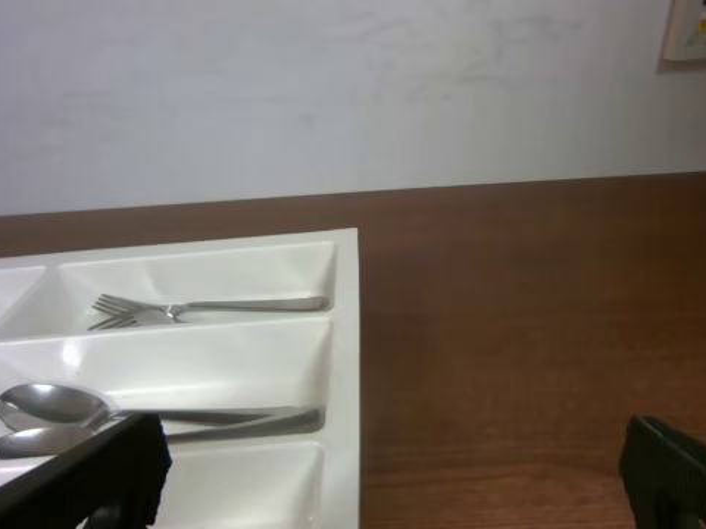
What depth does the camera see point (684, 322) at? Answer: 35.1 centimeters.
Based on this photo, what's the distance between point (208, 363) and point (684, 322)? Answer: 36.0 centimeters.
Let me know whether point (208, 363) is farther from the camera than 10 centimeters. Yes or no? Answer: Yes.
